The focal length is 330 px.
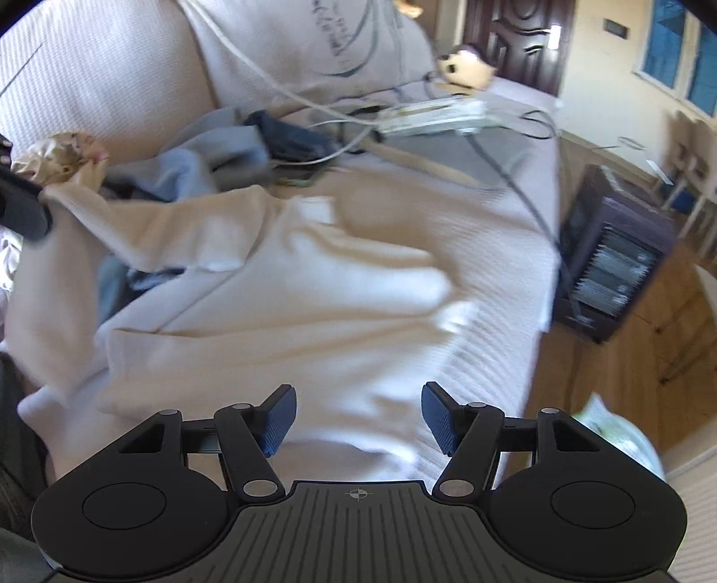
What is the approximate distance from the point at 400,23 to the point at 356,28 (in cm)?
38.7

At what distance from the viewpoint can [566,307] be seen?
0.78m

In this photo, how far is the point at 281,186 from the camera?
459 millimetres

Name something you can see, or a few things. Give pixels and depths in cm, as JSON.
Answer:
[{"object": "bed", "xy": [484, 224], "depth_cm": 39.2}, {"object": "cream sweater", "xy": [287, 305], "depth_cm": 29.5}]

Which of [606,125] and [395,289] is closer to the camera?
[395,289]

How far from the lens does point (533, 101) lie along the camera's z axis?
1.21m

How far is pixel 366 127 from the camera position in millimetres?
517

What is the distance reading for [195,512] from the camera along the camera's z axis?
1.82 inches

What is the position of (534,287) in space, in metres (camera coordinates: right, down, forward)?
(0.208, -0.026, 0.364)

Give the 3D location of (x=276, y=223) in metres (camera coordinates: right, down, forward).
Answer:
(-0.089, -0.089, 0.336)

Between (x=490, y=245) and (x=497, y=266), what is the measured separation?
0.03m

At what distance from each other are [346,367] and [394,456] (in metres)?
0.07

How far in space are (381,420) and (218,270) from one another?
201mm

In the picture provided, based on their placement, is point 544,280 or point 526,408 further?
point 526,408

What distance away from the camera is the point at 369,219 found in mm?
398

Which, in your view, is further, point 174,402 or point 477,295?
point 477,295

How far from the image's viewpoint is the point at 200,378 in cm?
23.6

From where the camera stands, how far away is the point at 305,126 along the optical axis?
0.61 m
